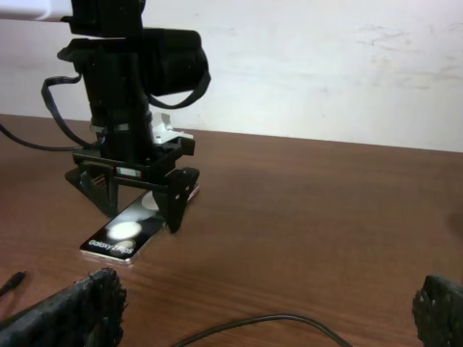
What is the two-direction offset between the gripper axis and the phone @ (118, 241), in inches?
left: 7.2 in, down: 6.1 in
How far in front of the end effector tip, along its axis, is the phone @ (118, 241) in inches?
8.9 in
